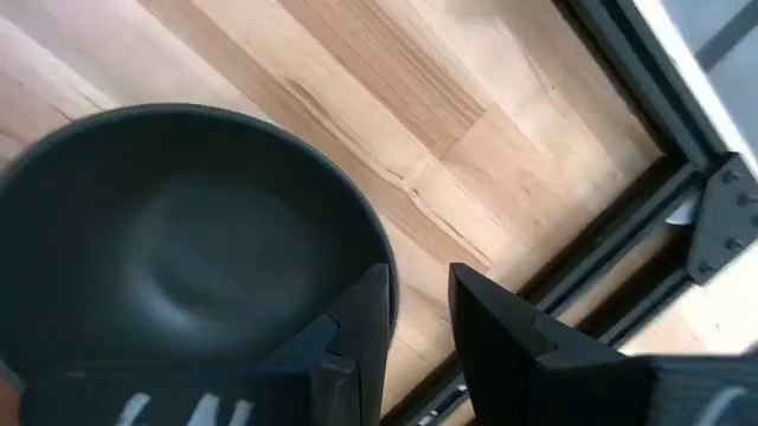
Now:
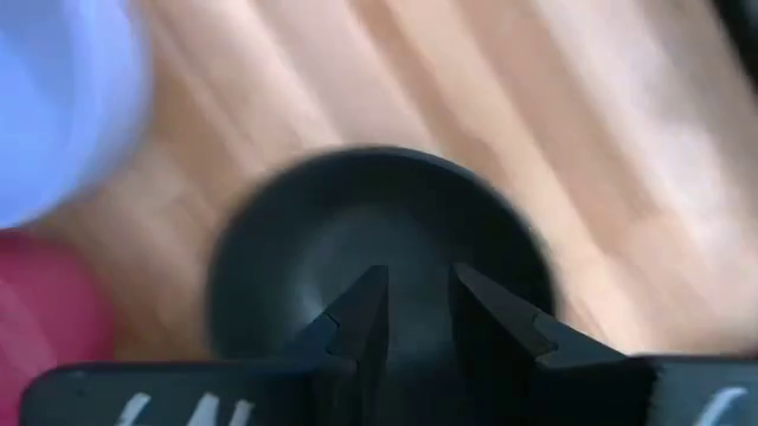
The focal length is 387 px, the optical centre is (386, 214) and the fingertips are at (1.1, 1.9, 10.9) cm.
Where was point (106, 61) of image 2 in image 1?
out of view
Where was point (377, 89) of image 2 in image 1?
[151, 45]
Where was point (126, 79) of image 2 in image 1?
out of view
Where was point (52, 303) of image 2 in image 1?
out of view
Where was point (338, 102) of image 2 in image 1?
[104, 61]
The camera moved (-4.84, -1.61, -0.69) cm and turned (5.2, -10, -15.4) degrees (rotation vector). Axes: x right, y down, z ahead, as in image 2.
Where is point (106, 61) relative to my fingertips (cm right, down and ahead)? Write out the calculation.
In image 1: out of view, so can't triangulate
Depth ≈ 14.9 cm
Right of the camera ≈ -10.9 cm
Down from the camera ≈ -6.0 cm
From the fingertips = (right, down, depth) - fingertips = (-10.9, -6.0, 14.9) - (1.1, 1.9, 10.9) = (-12.0, -7.9, 4.0) cm
If I closed now, would that point be between the fingertips? no
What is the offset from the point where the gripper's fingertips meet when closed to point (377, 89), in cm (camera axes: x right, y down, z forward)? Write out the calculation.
In image 1: (151, 45)
Lens distortion: small
Without the rotation = (151, 45) rotated by (-5.2, 10, 15.4) degrees = (283, 54)
Disparity in x = 283 - 377 = -94 px
Pixels from centre = 283 - 386 = -103 px
Depth = (focal length · move right - pixels from centre · move ahead) / disparity = (387 · (-4.84) - (-103) · (-0.69)) / (-94) = (-1873.08 - 71.07) / (-94) = -1944.15 / (-94) = 20.7 cm
Right of the camera = (x - centre x) · depth / focal length = (377 - 386) · 20.7 / 387 = -0.5 cm
Down from the camera = (y - centre y) · depth / focal length = (89 - 214) · 20.7 / 387 = -6.7 cm
From the fingertips = (right, down, depth) - fingertips = (-0.5, -6.7, 20.7) - (1.1, 1.9, 10.9) = (-1.6, -8.6, 9.8) cm
If I closed now, would that point be between the fingertips? no
